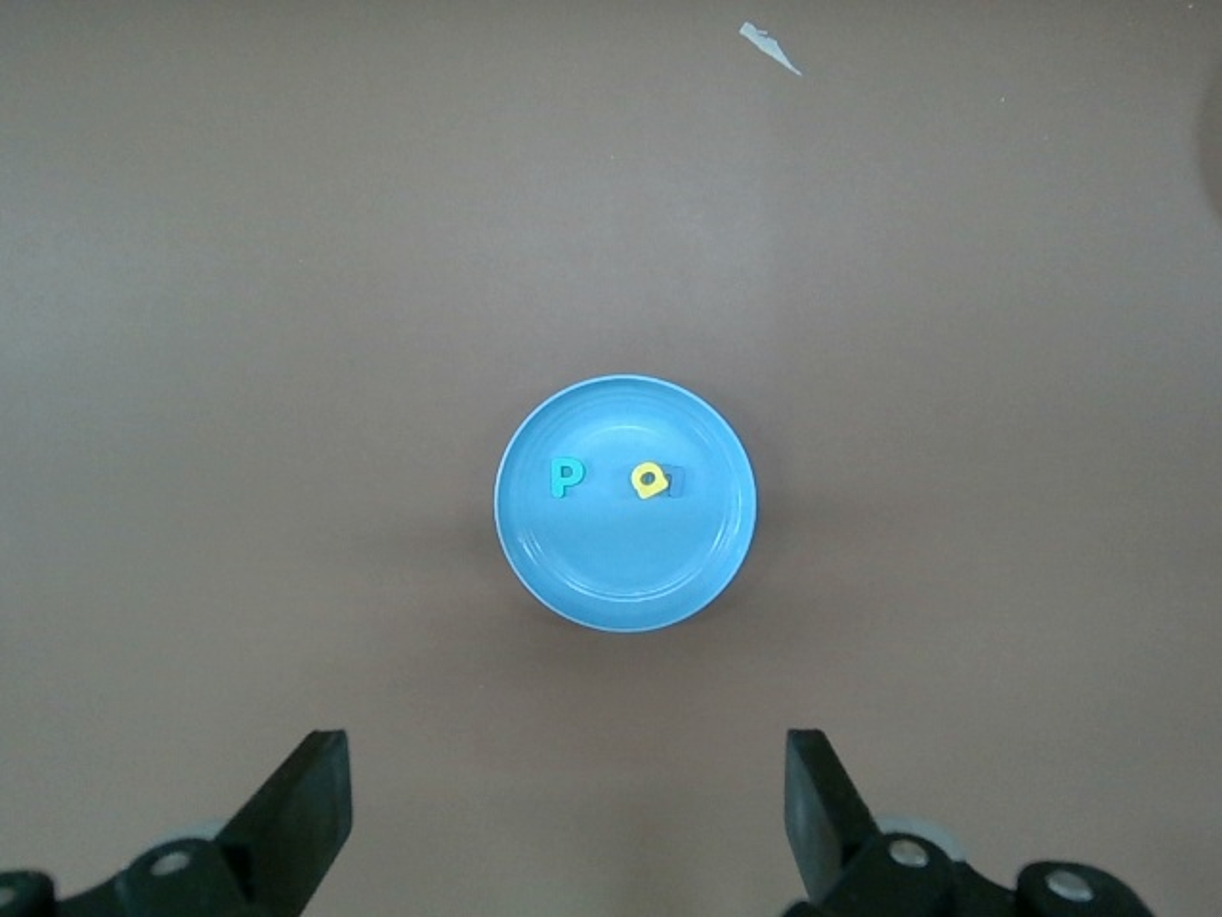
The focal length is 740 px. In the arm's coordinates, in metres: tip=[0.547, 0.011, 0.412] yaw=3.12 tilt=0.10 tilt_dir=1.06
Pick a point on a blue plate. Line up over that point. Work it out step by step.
Blue plate: pixel (573, 572)
Spot straight below the gripper: (629, 453)
Error right in the picture ≈ -0.045 m
Error up in the picture ≈ -0.092 m
Picture right, in the arm's axes = (cos(yaw), sin(yaw)) = (cos(3.12), sin(3.12)) = (-1.000, 0.022)
Picture up, in the arm's axes = (-sin(yaw), cos(yaw)) = (-0.022, -1.000)
Move = error right × picture right + error up × picture up = -0.045 × (-1.000, 0.022) + (-0.092) × (-0.022, -1.000) = (0.047, 0.091) m
New position = tip + move = (0.547, 0.011) + (0.047, 0.091) = (0.594, 0.102) m
Length of the move = √(0.047² + 0.091²) = 0.102 m
Already lined up (within 0.02 m)? 0.102 ≥ 0.02, so no
